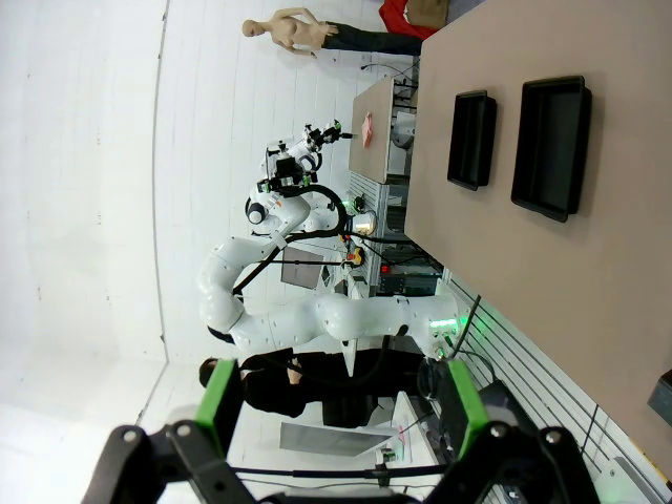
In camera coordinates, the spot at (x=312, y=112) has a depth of 3.18 m.
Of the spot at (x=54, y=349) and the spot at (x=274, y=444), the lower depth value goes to the spot at (x=274, y=444).
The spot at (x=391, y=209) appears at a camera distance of 2.34 m.
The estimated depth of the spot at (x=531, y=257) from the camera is 0.52 m.
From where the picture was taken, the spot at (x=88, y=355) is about 3.07 m away.
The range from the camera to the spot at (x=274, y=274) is 3.39 m.
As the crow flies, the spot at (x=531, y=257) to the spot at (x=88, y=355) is 3.86 m.
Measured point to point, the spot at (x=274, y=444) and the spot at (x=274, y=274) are 1.60 m apart.
